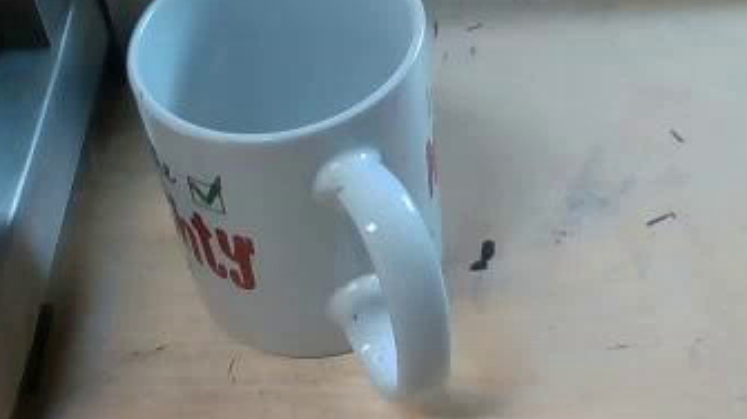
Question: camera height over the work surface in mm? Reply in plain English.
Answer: The camera is at 328 millimeters.

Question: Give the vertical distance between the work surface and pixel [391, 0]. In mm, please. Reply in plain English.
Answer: Its height is 86 millimeters.

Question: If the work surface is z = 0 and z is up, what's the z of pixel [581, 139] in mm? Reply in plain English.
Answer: It's 0 millimeters up.

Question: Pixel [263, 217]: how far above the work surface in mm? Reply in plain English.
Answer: Its height is 66 millimeters.

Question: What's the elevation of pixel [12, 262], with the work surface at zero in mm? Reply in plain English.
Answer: Its height is 43 millimeters.

